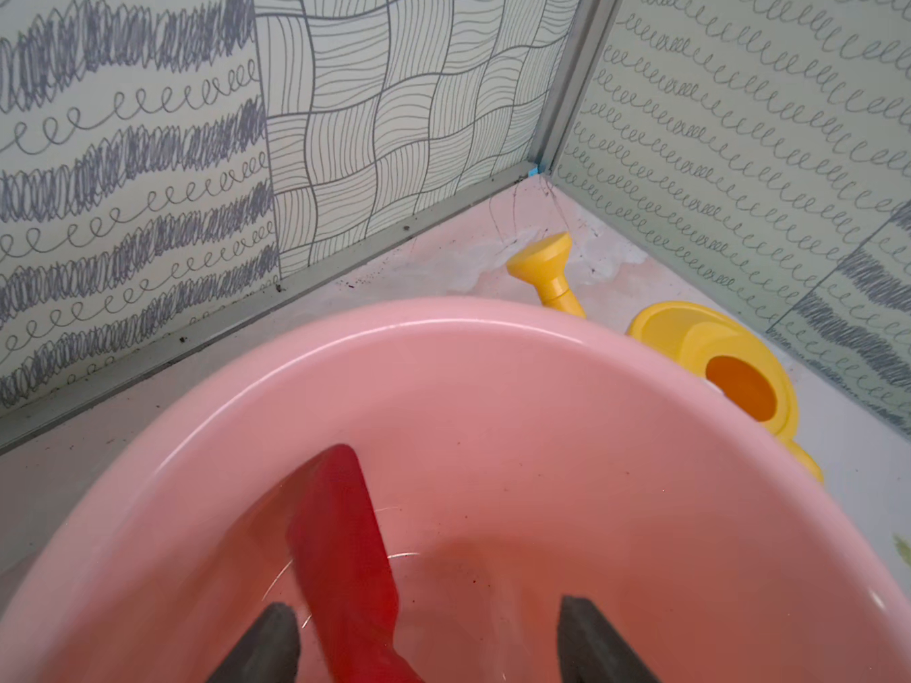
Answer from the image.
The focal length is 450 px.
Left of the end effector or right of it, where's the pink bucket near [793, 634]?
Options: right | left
right

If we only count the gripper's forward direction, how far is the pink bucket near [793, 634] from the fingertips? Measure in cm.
2.3 centimeters.

